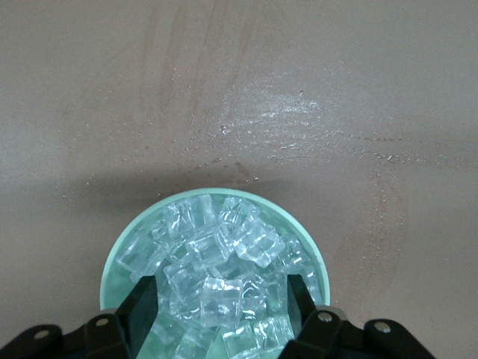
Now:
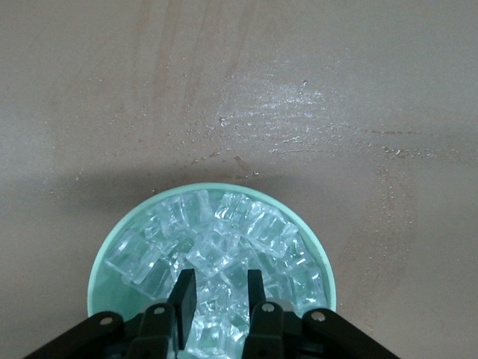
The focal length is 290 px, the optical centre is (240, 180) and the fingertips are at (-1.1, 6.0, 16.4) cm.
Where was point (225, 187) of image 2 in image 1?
[227, 192]
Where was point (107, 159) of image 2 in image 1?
[115, 165]
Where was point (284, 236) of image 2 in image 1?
[282, 237]
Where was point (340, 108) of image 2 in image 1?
[334, 116]
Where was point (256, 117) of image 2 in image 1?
[256, 125]
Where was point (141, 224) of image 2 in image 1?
[149, 226]
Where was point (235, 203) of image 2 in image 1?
[237, 207]
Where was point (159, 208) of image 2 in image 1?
[165, 211]
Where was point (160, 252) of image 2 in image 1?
[167, 252]
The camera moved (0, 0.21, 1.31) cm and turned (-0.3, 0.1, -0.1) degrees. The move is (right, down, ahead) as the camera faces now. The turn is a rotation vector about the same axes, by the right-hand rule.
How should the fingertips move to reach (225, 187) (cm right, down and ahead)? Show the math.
In image 1: (227, 192)
Lens distortion: small
With the camera's turn undone = (227, 192) rotated by (0.3, -0.1, 0.1) degrees = (226, 190)
Shift in y = 190 - 187 = 3 px, too small to triangulate
Estimated depth ≈ 14.7 cm
Right of the camera = (x - centre x) × depth / focal length = (225 - 240) × 14.7 / 290 = -0.8 cm
Down from the camera = (y - centre y) × depth / focal length = (187 - 180) × 14.7 / 290 = 0.4 cm
From the fingertips = (right, down, depth) - fingertips = (-0.8, 0.4, 14.7) - (-1.1, 6.0, 16.4) = (0.3, -5.6, -1.7) cm
If I closed now, would that point be between the fingertips? no
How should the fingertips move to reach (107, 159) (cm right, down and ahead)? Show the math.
In image 1: (115, 165)
Lens distortion: small
With the camera's turn undone = (115, 165) rotated by (0.3, -0.1, 0.1) degrees = (114, 163)
Shift in x = 114 - 107 = 7 px, too small to triangulate
Estimated depth ≈ 19.9 cm
Right of the camera = (x - centre x) × depth / focal length = (107 - 240) × 19.9 / 290 = -9.1 cm
Down from the camera = (y - centre y) × depth / focal length = (159 - 180) × 19.9 / 290 = -1.4 cm
From the fingertips = (right, down, depth) - fingertips = (-9.1, -1.4, 19.9) - (-1.1, 6.0, 16.4) = (-8.0, -7.4, 3.5) cm
If I closed now, would that point be between the fingertips? no
